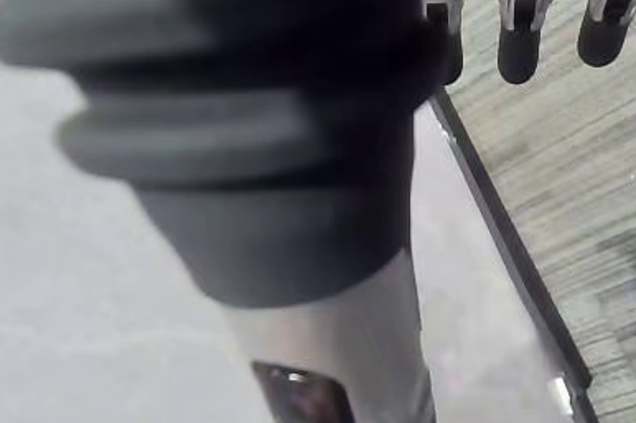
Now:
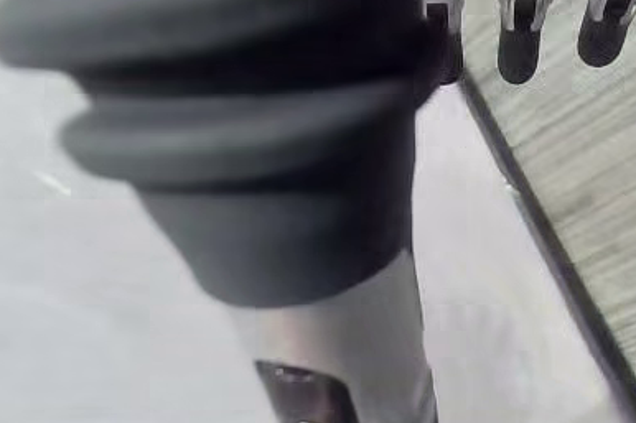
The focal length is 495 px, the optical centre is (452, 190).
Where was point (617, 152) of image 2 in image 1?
[551, 98]
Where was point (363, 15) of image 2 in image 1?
on the gripper
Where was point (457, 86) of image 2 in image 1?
hidden
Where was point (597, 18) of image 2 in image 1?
on the gripper
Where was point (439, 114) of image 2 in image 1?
hidden
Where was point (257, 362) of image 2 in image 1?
on the gripper
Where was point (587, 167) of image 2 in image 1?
[522, 113]
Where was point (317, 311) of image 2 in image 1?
on the gripper
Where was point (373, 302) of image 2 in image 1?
on the gripper
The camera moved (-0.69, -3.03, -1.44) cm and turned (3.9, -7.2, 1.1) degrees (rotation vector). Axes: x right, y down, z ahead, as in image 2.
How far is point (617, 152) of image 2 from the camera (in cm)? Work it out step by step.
In image 1: (551, 98)
Lens distortion: small
With the camera's turn undone = (551, 98) rotated by (-3.9, 7.2, -1.1) degrees = (615, 128)
Disparity in y = 128 − 152 = -24 px
Pixels from centre = 128 − 190 = -62 px
Depth = (focal length × move down − pixels from centre × move ahead) / disparity = (495 × (-3.03) − (-62) × (-1.44)) / (-24) = (-1499.85 − 89.28) / (-24) = -1589.13 / (-24) = 66.2 cm
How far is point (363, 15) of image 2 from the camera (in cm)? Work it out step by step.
In image 1: it moves with the camera, so can't triangulate
Estimated depth ≈ 5.2 cm
